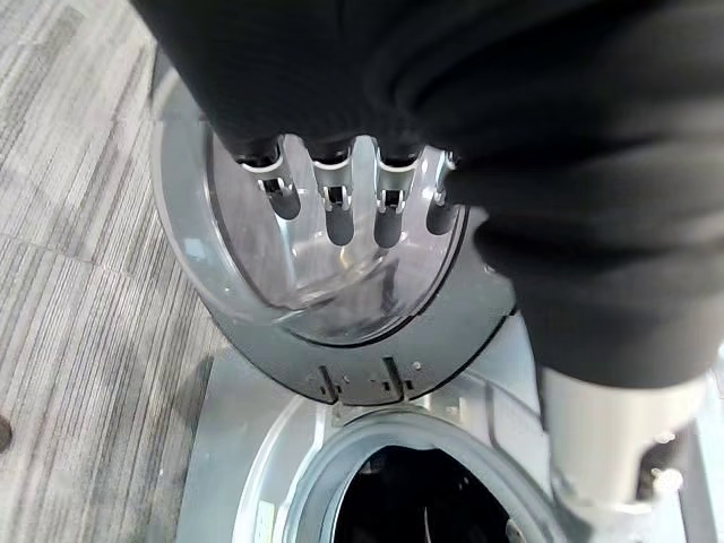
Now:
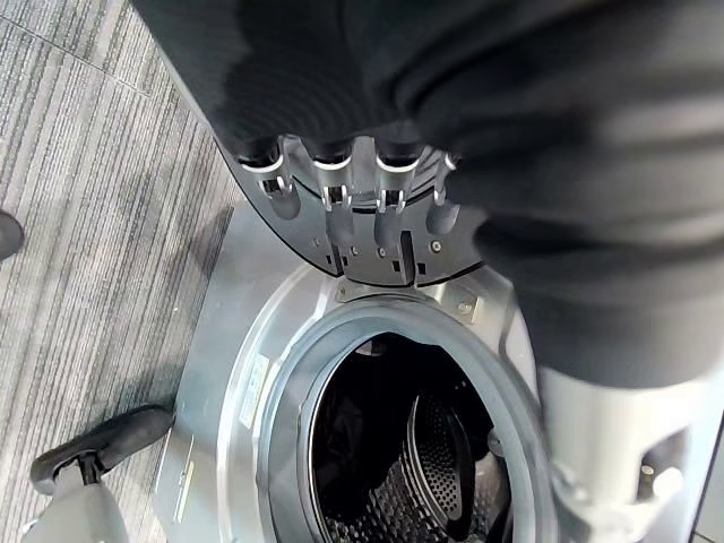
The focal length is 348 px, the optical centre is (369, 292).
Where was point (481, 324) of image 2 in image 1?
[468, 421]
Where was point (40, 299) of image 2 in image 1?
[22, 493]
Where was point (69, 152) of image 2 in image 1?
[57, 337]
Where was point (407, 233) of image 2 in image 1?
[390, 359]
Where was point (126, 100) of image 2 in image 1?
[112, 283]
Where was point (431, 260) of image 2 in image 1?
[415, 377]
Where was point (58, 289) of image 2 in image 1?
[41, 478]
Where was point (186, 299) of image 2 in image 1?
[171, 458]
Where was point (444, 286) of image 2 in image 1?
[430, 396]
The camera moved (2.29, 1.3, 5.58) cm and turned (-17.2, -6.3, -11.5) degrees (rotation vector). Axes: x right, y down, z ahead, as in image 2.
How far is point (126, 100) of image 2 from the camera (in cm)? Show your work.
Match in image 1: (112, 283)
Lens distortion: small
Without the rotation = (112, 283) rotated by (17.2, 6.3, 11.5) degrees = (168, 131)
Disparity in x = 168 - 126 = 42 px
Pixels from centre = 168 - 369 = -201 px
Depth = (focal length * move right - pixels from centre * move ahead) / disparity = (348 * 2.29 - (-201) * 5.58) / 42 = (796.92 - (-1121.58)) / 42 = 1918.5 / 42 = 45.7 cm
